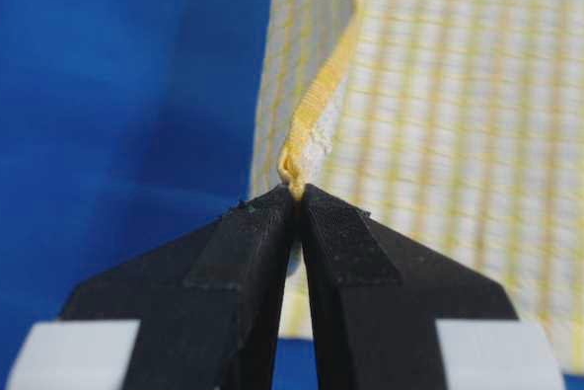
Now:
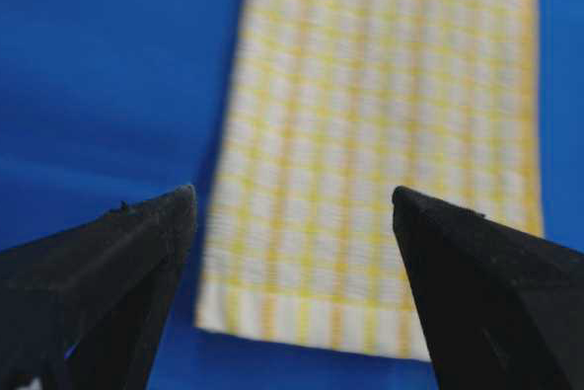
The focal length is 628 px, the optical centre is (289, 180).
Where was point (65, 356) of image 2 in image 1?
on the gripper
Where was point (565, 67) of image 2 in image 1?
out of view
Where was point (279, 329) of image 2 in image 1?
hidden
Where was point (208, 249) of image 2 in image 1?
hidden
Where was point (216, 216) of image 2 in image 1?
hidden
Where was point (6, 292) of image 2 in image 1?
on the gripper
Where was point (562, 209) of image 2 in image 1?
out of view
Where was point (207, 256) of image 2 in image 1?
hidden
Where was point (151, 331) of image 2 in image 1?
on the gripper
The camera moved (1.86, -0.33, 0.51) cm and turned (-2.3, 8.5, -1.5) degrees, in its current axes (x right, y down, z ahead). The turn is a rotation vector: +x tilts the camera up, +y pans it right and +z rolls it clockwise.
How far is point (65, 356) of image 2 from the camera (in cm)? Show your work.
In image 1: it moves with the camera, so can't triangulate
Depth: about 9.2 cm
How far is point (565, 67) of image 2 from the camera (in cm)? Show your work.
In image 1: out of view, so can't triangulate
Depth: about 30.0 cm
